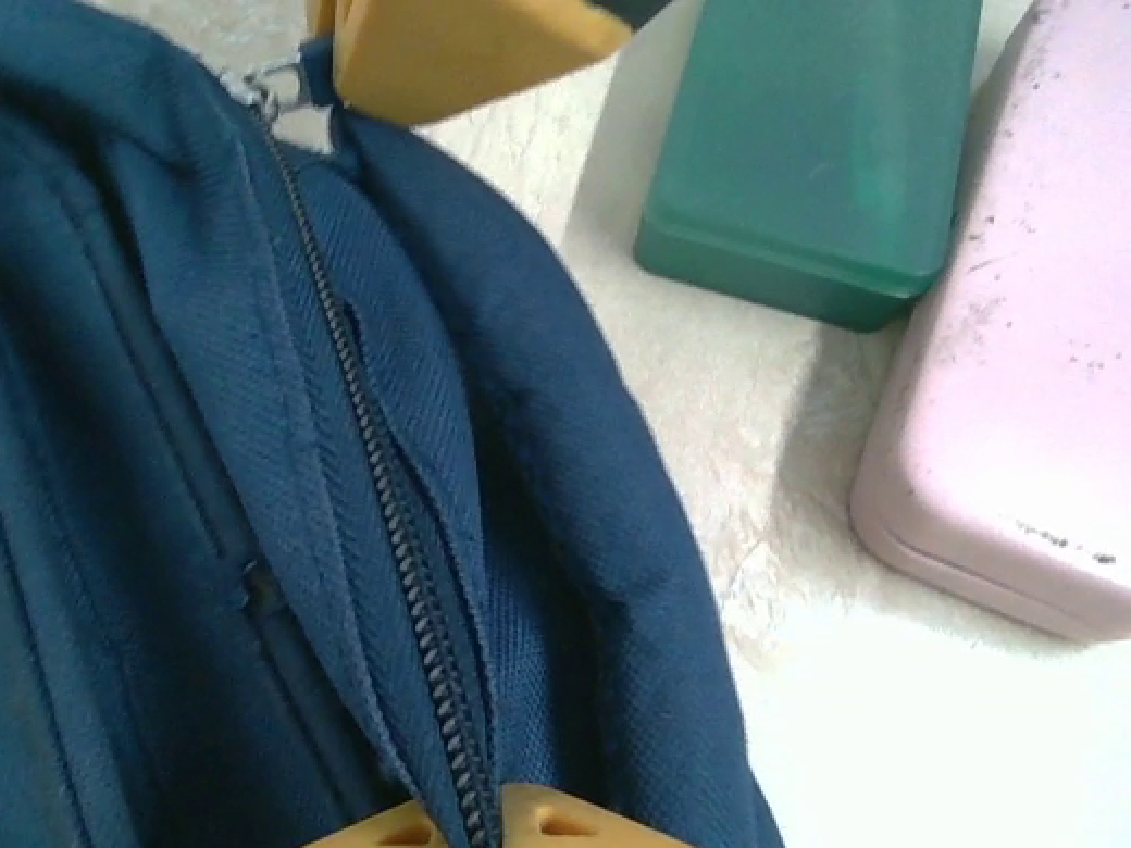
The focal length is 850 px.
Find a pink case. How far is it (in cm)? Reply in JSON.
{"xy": [1016, 483], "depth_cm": 16.9}
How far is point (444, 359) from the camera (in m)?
0.108
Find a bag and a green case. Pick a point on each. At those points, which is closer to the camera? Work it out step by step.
Bag: at (336, 364), depth ≈ 9.7 cm
Green case: at (803, 185), depth ≈ 19.6 cm
Compare the depths: 9.7 < 19.6
Closer to the camera: bag
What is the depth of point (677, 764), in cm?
9.4
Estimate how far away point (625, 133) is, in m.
0.227
